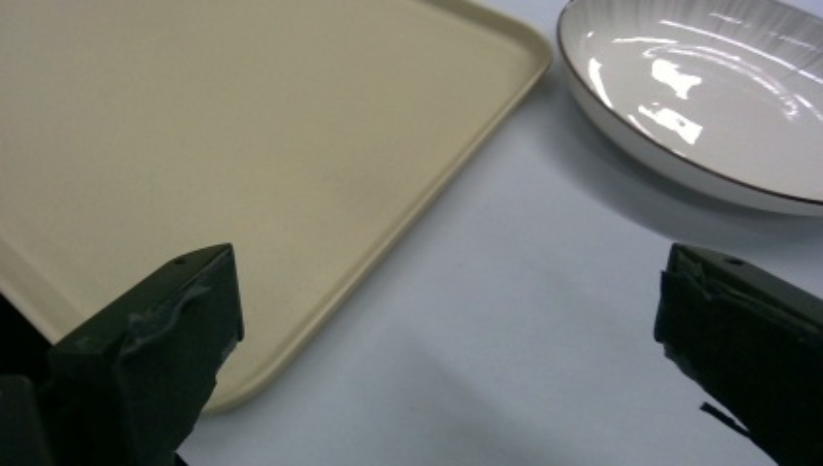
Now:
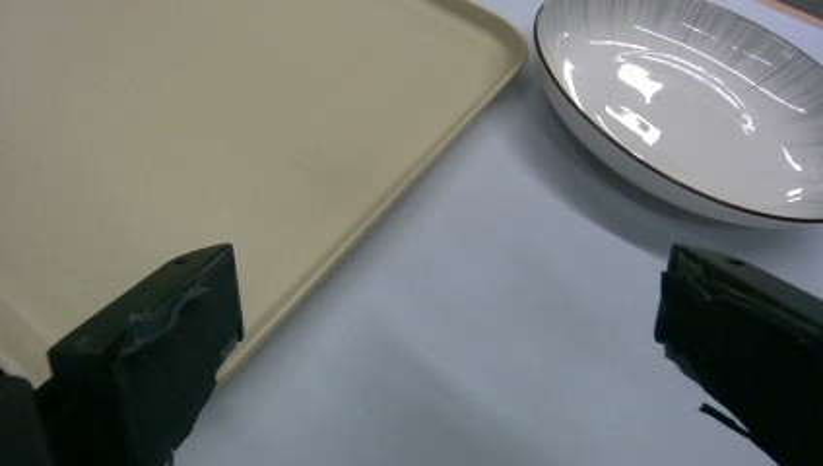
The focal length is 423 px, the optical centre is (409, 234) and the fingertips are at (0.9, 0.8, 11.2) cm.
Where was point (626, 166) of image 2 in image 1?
[662, 162]
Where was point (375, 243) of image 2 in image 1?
[407, 247]
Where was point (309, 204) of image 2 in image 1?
[341, 212]
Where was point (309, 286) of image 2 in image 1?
[346, 289]
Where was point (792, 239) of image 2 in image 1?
out of view
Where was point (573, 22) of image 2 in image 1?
[597, 21]
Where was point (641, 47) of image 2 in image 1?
[671, 41]
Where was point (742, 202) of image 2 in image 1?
[790, 190]
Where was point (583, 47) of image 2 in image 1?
[609, 45]
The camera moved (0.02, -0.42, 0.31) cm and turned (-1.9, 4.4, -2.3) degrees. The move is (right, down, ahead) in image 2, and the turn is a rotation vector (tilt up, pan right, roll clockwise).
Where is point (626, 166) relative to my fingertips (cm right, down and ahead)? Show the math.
In image 1: (662, 162)
Lens distortion: small
Corrected for the turn = (662, 162) rotated by (1.9, -4.4, 2.3) degrees = (624, 160)
Disparity in y = 160 - 166 = -6 px, too small to triangulate
Estimated depth ≈ 18.0 cm
Right of the camera = (x - centre x) · depth / focal length = (626 - 409) · 18.0 / 423 = 9.2 cm
Down from the camera = (y - centre y) · depth / focal length = (166 - 234) · 18.0 / 423 = -2.9 cm
From the fingertips = (right, down, depth) - fingertips = (9.2, -2.9, 18.0) - (0.9, 0.8, 11.2) = (8.3, -3.7, 6.8) cm
Between the fingers? no
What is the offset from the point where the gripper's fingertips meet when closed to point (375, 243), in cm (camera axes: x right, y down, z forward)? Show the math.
In image 1: (407, 247)
Lens distortion: small
Corrected for the turn = (407, 247) rotated by (1.9, -4.4, 2.3) degrees = (374, 232)
Disparity in y = 232 - 243 = -11 px
Pixels from centre = 232 - 234 = -2 px
Depth = (focal length · move down - pixels from centre · move ahead) / disparity = (423 · (-0.42) - (-2) · 0.31) / (-11) = (-177.66 - (-0.62)) / (-11) = -177.04 / (-11) = 16.1 cm
Right of the camera = (x - centre x) · depth / focal length = (375 - 409) · 16.1 / 423 = -1.3 cm
Down from the camera = (y - centre y) · depth / focal length = (243 - 234) · 16.1 / 423 = 0.3 cm
From the fingertips = (right, down, depth) - fingertips = (-1.3, 0.3, 16.1) - (0.9, 0.8, 11.2) = (-2.2, -0.5, 4.9) cm
Between the fingers? no
